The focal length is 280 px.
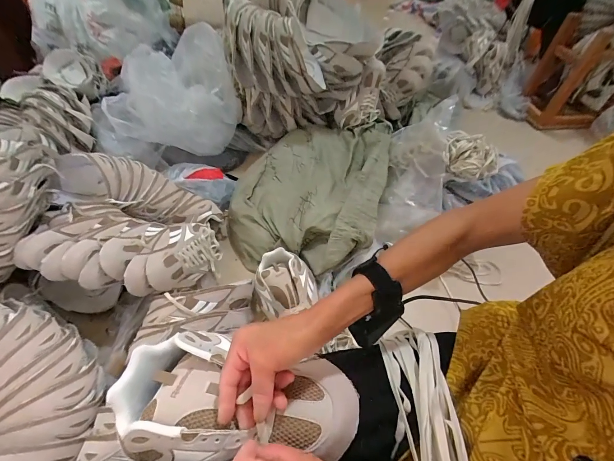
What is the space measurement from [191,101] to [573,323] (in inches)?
40.37

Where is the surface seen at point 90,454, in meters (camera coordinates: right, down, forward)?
(-0.336, 0.347, 0.430)

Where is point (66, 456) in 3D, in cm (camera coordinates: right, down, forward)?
(-38.7, 36.3, 44.7)

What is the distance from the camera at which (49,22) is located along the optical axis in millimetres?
1369

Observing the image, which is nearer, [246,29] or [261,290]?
[261,290]

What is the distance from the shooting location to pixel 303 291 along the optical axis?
0.697 meters

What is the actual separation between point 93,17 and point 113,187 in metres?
1.243

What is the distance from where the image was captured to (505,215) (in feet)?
0.903

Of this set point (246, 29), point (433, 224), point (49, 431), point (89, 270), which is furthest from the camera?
point (246, 29)

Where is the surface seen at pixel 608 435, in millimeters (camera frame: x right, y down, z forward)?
(193, 131, 178)

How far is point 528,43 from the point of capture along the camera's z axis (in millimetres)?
1683

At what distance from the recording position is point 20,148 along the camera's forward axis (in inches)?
25.20

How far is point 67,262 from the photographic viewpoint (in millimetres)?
593

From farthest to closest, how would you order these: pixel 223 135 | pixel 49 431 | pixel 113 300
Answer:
1. pixel 223 135
2. pixel 113 300
3. pixel 49 431

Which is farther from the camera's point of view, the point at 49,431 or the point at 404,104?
the point at 404,104

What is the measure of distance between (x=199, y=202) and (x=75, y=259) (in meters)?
0.313

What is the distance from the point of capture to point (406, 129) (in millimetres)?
968

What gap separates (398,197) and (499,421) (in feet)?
2.197

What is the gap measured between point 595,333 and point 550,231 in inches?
3.54

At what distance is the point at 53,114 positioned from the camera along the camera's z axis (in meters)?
0.881

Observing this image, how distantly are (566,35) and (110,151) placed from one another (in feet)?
6.374

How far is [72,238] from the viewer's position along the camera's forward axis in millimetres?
636

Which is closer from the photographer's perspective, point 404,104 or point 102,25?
point 404,104
